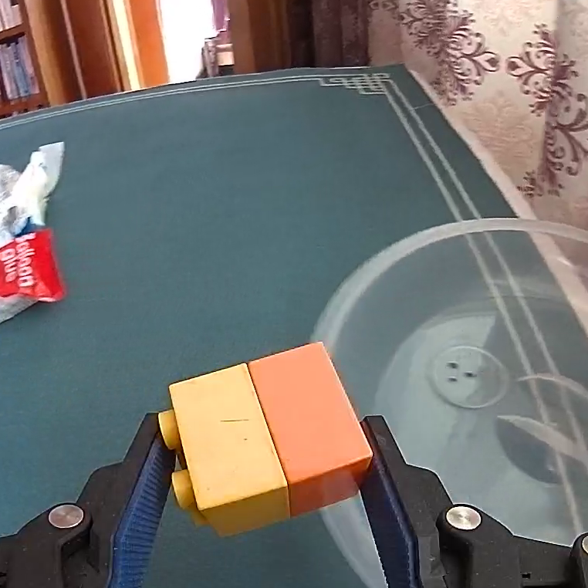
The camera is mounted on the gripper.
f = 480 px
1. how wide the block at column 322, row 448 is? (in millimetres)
18
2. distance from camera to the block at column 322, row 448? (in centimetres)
9.6
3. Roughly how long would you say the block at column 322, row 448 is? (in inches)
1.5
